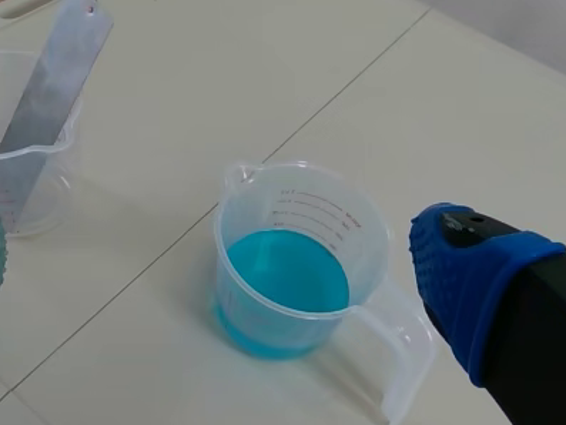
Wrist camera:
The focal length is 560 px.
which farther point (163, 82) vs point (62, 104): point (163, 82)
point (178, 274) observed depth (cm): 35.4
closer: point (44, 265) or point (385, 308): point (385, 308)
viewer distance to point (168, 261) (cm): 35.9
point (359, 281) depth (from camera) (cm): 31.8
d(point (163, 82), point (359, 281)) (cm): 24.6
